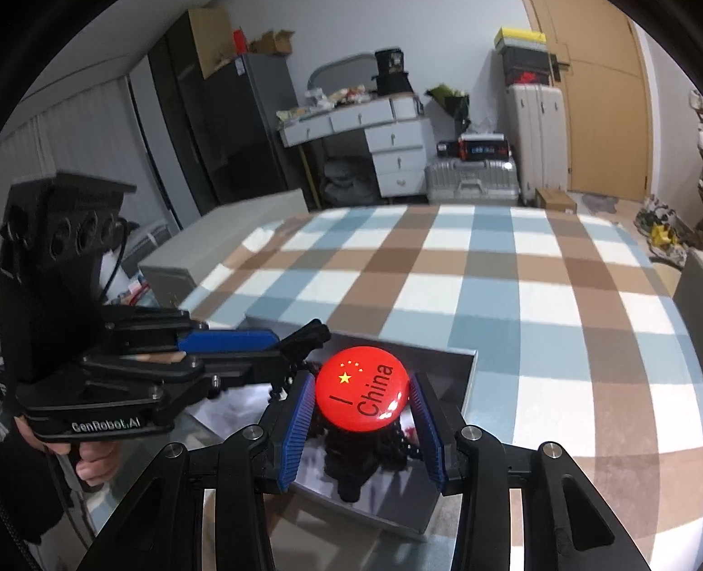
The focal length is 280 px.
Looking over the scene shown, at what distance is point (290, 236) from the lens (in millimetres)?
529

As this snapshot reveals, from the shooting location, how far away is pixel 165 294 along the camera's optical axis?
1.977ft

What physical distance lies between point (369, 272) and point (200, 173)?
2639 mm

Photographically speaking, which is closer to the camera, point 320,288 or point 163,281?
point 320,288

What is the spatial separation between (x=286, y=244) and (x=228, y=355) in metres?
0.40

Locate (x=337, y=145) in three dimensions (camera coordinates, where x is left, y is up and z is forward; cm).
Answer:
(11.7, 111.0, 202.4)

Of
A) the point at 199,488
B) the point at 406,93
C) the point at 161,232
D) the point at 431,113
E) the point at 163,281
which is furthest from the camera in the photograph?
the point at 431,113

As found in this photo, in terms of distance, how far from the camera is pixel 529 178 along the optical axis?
1198 millimetres

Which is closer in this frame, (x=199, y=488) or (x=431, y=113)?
(x=199, y=488)

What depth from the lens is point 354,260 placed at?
1.256ft

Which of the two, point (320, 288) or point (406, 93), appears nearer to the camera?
point (320, 288)

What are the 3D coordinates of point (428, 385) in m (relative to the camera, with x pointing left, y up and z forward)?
(-0.030, -0.039, 0.102)

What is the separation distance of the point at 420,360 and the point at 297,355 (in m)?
0.07

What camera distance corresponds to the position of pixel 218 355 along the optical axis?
0.391 feet

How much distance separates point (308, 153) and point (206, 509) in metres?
2.18

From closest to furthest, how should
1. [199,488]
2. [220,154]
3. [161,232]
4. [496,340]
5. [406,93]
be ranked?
[199,488] < [496,340] < [406,93] < [161,232] < [220,154]

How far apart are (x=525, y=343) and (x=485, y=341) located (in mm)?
36

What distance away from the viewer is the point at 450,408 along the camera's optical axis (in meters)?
0.09

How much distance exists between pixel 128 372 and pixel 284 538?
136mm

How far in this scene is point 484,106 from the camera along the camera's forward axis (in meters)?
1.45

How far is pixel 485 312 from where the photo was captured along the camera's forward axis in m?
0.24

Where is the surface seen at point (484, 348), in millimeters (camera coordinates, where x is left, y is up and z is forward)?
(-109, -50, 207)

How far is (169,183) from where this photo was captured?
8.160ft
